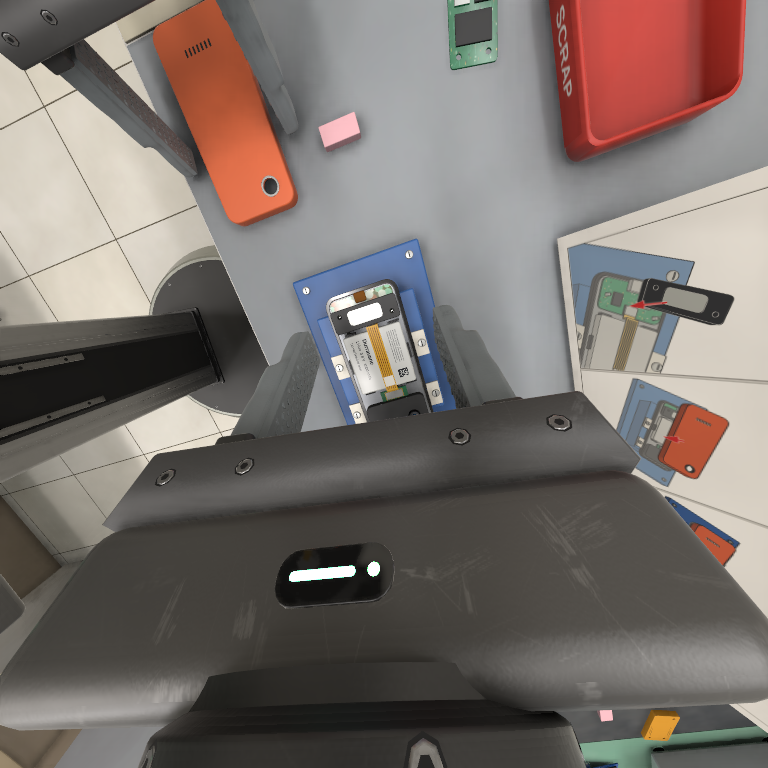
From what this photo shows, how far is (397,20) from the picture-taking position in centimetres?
18.5

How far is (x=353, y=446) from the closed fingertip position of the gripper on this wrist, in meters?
0.10

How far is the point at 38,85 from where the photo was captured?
0.86m

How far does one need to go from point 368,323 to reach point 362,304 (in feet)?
0.05

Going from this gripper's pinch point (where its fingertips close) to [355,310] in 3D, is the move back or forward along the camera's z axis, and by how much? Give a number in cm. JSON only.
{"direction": "forward", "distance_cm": 5.4}

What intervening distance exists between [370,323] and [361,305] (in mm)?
15

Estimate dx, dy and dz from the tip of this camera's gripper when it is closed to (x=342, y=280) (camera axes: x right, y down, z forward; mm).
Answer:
(-28, -59, 78)

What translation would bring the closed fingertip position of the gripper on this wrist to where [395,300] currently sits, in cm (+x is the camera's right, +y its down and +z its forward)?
(1.4, -3.4, 5.1)

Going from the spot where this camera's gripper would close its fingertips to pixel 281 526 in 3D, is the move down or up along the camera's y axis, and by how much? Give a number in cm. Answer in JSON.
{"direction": "down", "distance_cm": 5.3}

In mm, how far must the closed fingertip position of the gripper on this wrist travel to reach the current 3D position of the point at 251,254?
159

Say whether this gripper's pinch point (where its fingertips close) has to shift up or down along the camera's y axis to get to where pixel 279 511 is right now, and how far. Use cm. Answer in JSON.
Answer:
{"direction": "down", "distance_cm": 5.2}

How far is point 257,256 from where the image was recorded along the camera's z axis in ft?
0.77

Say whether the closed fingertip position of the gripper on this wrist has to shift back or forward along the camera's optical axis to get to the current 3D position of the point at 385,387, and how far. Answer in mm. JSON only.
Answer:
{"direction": "forward", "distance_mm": 73}

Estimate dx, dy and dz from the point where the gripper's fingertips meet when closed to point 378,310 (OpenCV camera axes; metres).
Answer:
(0.002, -0.028, 0.053)

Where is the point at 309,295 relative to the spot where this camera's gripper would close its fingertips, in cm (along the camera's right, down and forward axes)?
(-5.7, -4.9, 8.3)

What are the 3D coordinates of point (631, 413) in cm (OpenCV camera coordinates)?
(19.7, 2.3, 21.9)

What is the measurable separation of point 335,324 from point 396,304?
4.8 centimetres

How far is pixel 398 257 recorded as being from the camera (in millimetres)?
221

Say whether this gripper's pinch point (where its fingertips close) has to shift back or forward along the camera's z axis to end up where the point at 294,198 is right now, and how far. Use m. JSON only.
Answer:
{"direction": "forward", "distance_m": 0.064}

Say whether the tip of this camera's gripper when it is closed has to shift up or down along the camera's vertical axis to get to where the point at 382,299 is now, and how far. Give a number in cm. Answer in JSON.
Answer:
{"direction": "up", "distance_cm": 3.5}
